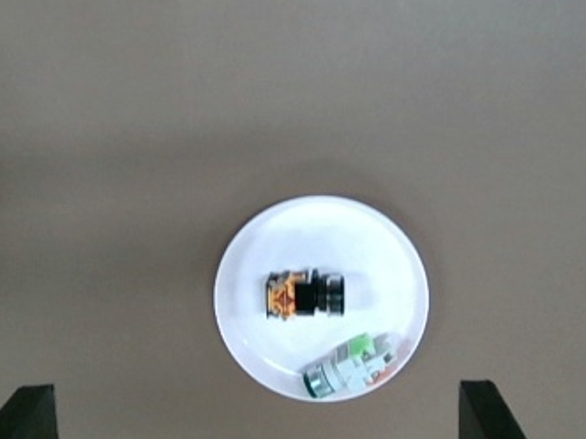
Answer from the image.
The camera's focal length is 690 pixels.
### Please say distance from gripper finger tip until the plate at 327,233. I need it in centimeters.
About 43.3 cm

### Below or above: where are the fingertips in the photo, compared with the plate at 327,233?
Below

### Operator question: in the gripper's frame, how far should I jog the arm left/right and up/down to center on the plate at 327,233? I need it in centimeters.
Right 3.7 cm, down 6.5 cm

